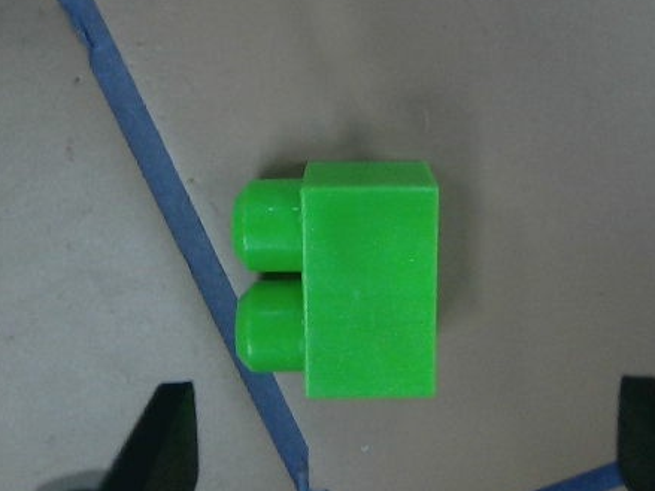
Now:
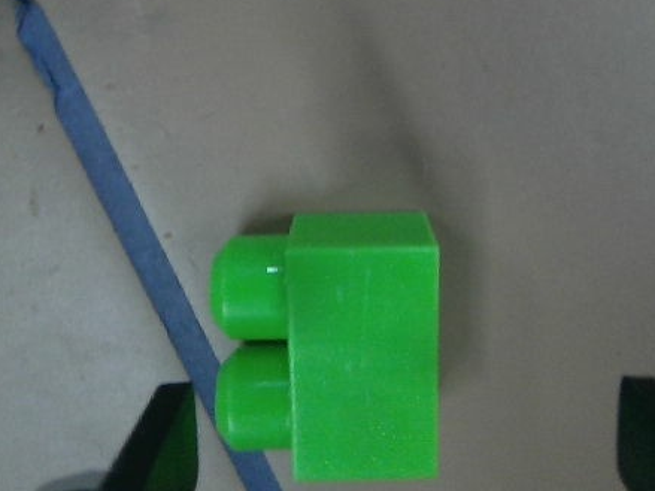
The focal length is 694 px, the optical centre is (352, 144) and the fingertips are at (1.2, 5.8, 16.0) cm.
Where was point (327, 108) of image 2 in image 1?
[338, 64]
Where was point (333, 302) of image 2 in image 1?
[343, 238]
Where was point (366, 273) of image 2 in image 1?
[373, 214]
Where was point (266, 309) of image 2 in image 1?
[283, 244]
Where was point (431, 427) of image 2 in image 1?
[430, 351]
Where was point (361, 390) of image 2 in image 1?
[368, 317]
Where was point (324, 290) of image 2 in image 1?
[335, 228]
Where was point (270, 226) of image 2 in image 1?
[286, 171]
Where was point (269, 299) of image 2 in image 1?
[285, 235]
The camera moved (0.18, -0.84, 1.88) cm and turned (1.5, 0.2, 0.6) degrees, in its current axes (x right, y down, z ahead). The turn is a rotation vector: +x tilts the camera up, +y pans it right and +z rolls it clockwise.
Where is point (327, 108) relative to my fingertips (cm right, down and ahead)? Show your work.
In image 1: (338, 64)
Lens distortion: small
Corrected for the turn = (338, 64) rotated by (-1.5, -0.2, -0.6) degrees = (335, 83)
Parallax in y = 83 - 108 = -25 px
Pixels from centre = 83 - 144 = -61 px
Depth = (focal length · move down - pixels from centre · move ahead) / parallax = (694 · (-0.84) - (-61) · 1.88) / (-25) = (-582.96 - (-114.68)) / (-25) = -468.28 / (-25) = 18.7 cm
Right of the camera = (x - centre x) · depth / focal length = (327 - 352) · 18.7 / 694 = -0.7 cm
Down from the camera = (y - centre y) · depth / focal length = (108 - 144) · 18.7 / 694 = -1.0 cm
From the fingertips = (right, down, depth) - fingertips = (-0.7, -1.0, 18.7) - (1.2, 5.8, 16.0) = (-1.9, -6.8, 2.7) cm
Between the fingers? no
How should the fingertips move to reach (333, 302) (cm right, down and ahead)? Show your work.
In image 1: (343, 238)
Lens distortion: small
Corrected for the turn = (343, 238) rotated by (-1.5, -0.2, -0.6) degrees = (342, 257)
Parallax in y = 257 - 302 = -45 px
Pixels from centre = 257 - 144 = 113 px
Depth = (focal length · move down - pixels from centre · move ahead) / parallax = (694 · (-0.84) - 113 · 1.88) / (-45) = (-582.96 - 212.44) / (-45) = -795.4 / (-45) = 17.7 cm
Right of the camera = (x - centre x) · depth / focal length = (333 - 352) · 17.7 / 694 = -0.5 cm
Down from the camera = (y - centre y) · depth / focal length = (302 - 144) · 17.7 / 694 = 4.0 cm
From the fingertips = (right, down, depth) - fingertips = (-0.5, 4.0, 17.7) - (1.2, 5.8, 16.0) = (-1.7, -1.8, 1.7) cm
Between the fingers? no
